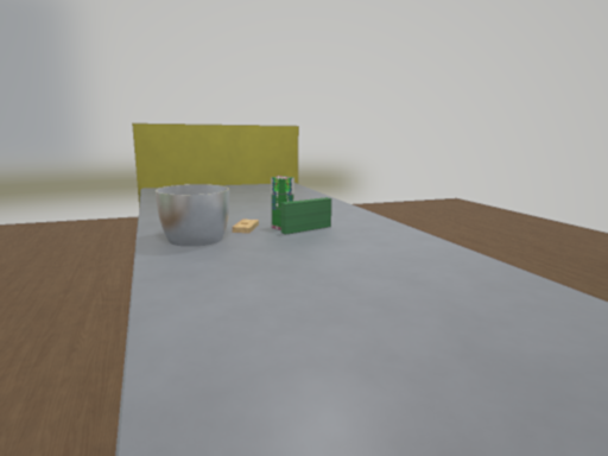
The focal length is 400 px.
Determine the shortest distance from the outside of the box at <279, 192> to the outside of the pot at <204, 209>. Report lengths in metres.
0.09
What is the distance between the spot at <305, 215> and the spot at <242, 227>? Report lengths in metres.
0.12
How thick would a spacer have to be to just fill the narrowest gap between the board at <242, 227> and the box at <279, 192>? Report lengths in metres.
0.03
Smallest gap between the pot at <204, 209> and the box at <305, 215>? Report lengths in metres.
0.09
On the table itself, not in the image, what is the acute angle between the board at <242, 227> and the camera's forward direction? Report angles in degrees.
8
